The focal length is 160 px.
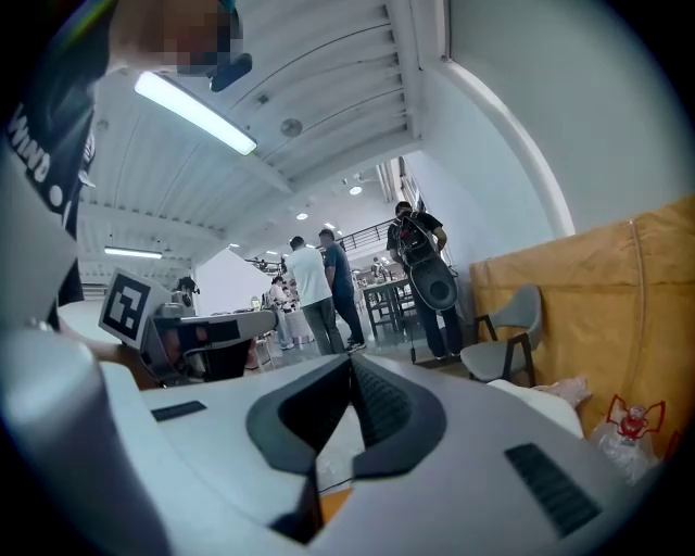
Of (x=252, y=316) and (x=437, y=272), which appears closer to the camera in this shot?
(x=252, y=316)

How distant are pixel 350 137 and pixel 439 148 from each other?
1091 mm

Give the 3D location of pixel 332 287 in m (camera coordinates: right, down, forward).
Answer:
(-0.210, 0.189, 2.051)

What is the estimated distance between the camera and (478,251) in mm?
1367

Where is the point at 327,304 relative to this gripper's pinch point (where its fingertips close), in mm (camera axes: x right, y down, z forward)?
(-241, 310, 1698)

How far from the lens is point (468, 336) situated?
1518 mm

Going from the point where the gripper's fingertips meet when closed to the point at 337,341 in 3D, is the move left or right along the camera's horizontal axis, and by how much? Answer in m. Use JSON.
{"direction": "left", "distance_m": 0.134}

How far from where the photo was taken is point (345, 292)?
6.740ft

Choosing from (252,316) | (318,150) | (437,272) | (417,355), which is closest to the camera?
(252,316)

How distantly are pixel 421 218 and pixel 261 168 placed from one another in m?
1.954

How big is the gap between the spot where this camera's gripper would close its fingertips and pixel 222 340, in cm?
12.1

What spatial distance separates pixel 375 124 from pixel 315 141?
0.772 metres

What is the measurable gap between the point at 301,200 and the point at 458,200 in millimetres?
2165

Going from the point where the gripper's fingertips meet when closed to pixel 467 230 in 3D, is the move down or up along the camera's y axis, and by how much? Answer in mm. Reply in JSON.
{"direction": "up", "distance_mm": 496}

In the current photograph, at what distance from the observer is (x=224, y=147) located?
1.282 meters

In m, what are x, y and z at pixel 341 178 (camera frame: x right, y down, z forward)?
(-0.114, -1.352, 2.167)

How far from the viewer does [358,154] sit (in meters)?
1.939

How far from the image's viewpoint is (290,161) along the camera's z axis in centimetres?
187.9

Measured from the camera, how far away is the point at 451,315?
1372mm

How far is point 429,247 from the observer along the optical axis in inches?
54.26

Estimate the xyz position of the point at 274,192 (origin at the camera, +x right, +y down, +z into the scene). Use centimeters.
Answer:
(-122.1, -129.3, 236.5)

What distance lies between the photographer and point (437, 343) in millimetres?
1393

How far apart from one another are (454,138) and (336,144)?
4.685 ft

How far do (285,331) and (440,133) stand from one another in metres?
3.657

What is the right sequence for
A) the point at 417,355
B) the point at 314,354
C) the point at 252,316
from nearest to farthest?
the point at 252,316 → the point at 417,355 → the point at 314,354

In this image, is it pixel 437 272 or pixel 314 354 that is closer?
pixel 437 272

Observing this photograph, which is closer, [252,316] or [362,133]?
[252,316]
